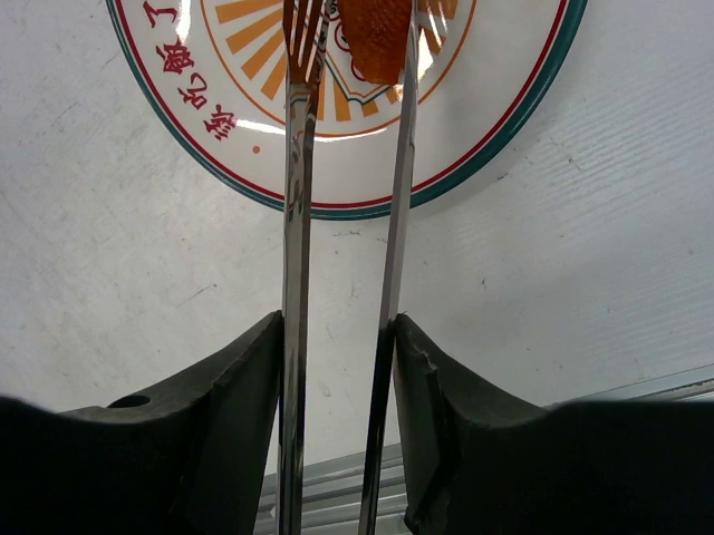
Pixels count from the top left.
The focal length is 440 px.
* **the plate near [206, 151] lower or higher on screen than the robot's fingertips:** higher
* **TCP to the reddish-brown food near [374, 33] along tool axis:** 10 cm
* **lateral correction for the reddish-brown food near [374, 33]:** right
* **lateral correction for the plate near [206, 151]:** left
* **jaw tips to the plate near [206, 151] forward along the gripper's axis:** 10 cm
